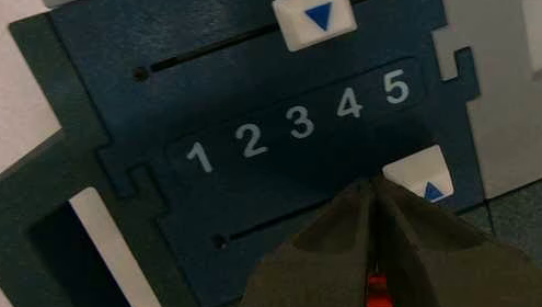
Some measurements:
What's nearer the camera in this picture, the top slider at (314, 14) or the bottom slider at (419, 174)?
the top slider
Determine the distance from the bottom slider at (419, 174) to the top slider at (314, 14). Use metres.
0.060 m
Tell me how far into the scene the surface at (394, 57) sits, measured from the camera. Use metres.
0.132 m
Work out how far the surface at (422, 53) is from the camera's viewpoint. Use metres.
0.132 m
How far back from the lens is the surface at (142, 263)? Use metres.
0.152 m
